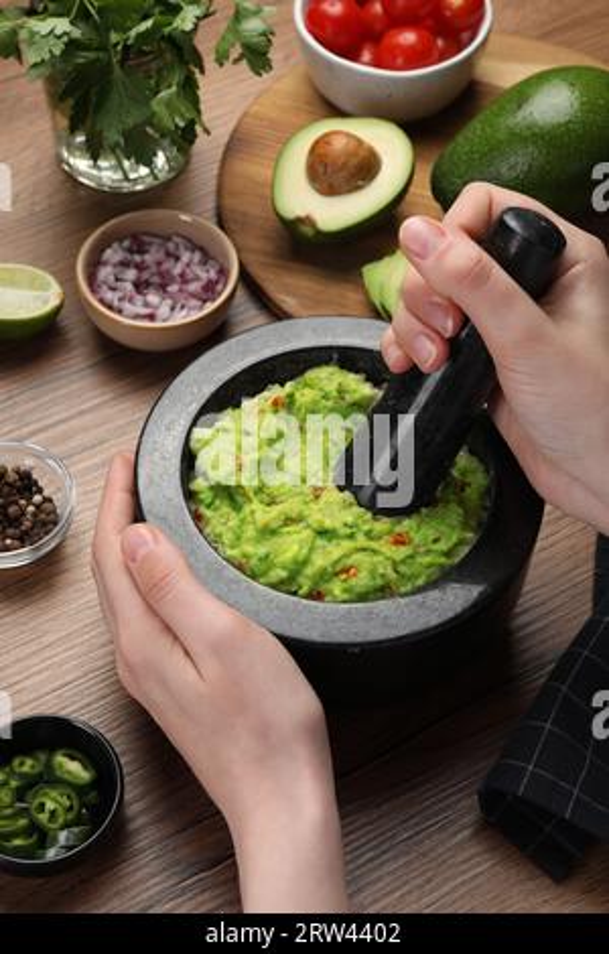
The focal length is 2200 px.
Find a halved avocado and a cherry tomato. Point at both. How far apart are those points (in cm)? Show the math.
Halved avocado: at (342, 177), depth ≈ 111.6 cm
Cherry tomato: at (407, 49), depth ≈ 117.1 cm
Difference across the image ≈ 8.3 cm
Depth difference = 117.1 - 111.6 = 5.5 cm
Total distance = √(difference across the image² + depth difference²) = √(8.3² + 5.5²) = 10.0 cm
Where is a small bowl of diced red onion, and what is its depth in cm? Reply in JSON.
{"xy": [157, 279], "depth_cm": 110.5}
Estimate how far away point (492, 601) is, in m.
0.94
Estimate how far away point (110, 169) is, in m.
1.17
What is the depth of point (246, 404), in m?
0.99
